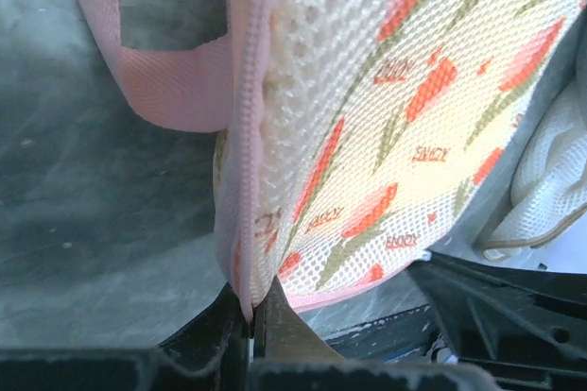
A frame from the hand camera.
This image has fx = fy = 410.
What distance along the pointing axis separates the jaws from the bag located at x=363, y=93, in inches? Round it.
1 inch
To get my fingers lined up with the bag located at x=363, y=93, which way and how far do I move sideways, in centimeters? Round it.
3 centimeters to the right
